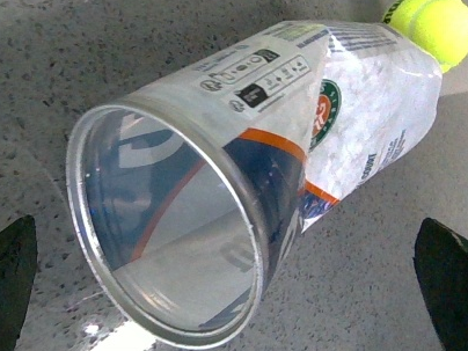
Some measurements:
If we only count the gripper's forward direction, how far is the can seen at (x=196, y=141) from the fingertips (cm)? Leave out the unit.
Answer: 1.9
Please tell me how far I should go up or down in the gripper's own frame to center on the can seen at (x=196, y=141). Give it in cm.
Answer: up: 1.3
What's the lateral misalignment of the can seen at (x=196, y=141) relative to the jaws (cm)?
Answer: left: 0.5
